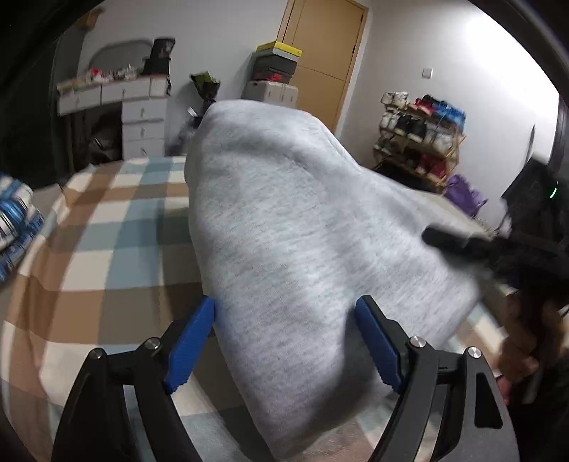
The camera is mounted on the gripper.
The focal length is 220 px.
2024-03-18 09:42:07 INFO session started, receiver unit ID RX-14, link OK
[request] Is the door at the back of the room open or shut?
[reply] The door looks shut.
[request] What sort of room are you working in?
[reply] A bedroom
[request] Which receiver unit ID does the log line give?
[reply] The log line gives the receiver unit ID as RX-14.
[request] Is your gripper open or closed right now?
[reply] My gripper is open, with its two fingers apart.
[request] Could you check which is nearer to the camera, the light grey sweatshirt at pixel [285, 227] or the checked bedspread at pixel [107, 227]? Answer in a sentence.
[reply] It looks like the light grey sweatshirt is nearer.
[request] Has the shoe rack at pixel [420, 132] got more than 60 centimeters of space between it and the camera?
[reply] yep
